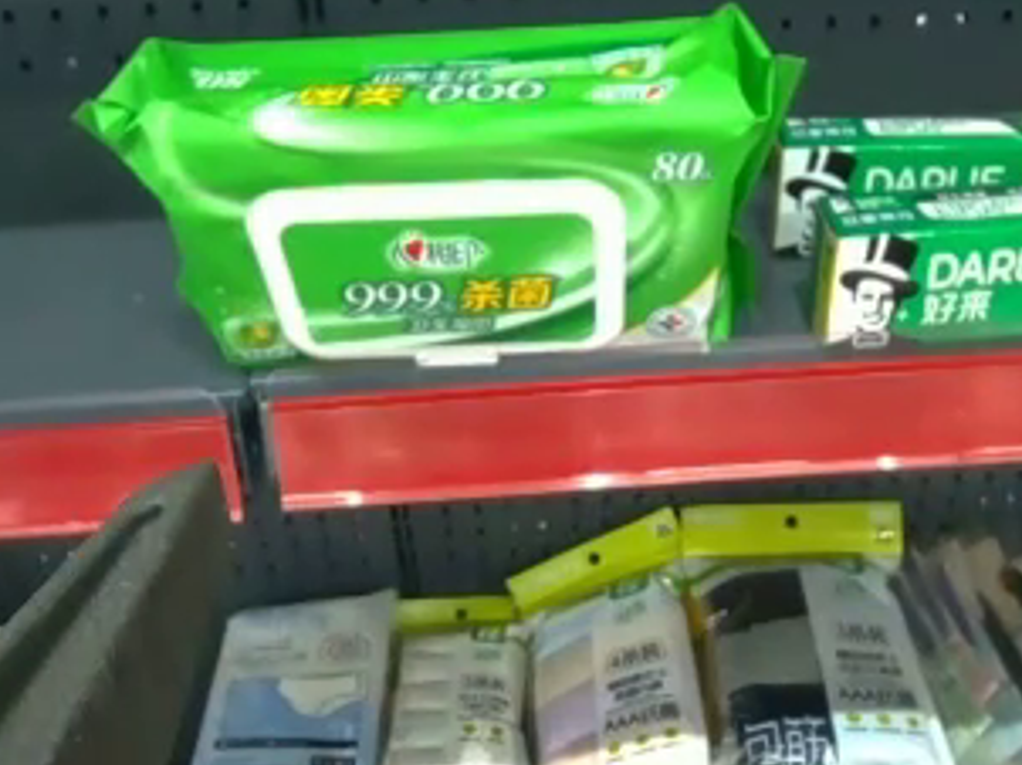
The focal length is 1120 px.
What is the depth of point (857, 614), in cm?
74.2
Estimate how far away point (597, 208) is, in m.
0.337
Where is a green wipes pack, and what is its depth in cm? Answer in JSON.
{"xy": [455, 194], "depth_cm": 33.1}
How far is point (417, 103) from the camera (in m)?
0.329
